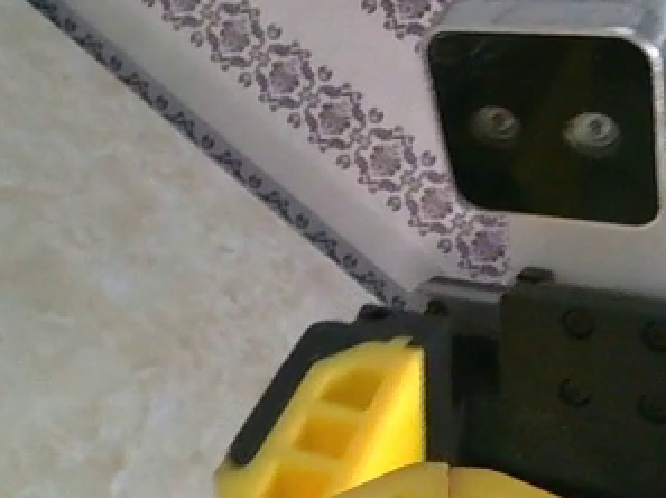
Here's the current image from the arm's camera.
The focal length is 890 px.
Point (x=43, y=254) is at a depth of 24 inches.
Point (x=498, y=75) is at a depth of 6 inches.
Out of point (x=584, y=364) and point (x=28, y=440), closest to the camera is point (x=584, y=364).
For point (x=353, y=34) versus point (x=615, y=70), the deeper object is point (x=353, y=34).
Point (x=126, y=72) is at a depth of 34 inches.
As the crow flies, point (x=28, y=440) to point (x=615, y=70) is 18 inches.
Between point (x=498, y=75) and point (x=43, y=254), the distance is 20 inches.
